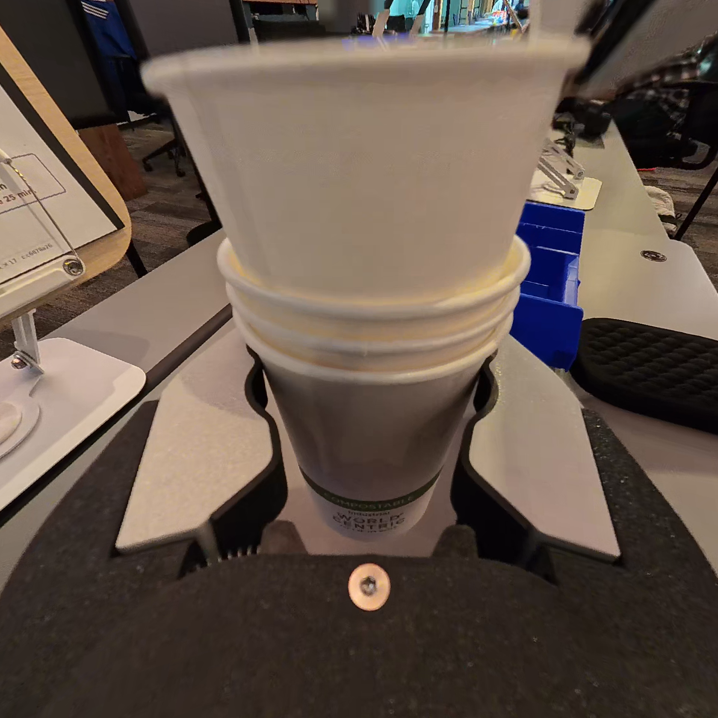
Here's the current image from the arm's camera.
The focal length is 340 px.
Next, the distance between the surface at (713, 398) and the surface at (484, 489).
38.0 cm
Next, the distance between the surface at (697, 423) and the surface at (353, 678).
39.9 cm
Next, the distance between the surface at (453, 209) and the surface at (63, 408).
40.8 cm
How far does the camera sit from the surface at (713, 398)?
30.2 cm
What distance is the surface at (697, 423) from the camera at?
29.9 cm
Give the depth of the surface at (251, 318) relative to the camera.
8.3 cm
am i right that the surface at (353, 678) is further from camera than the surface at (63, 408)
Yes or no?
no
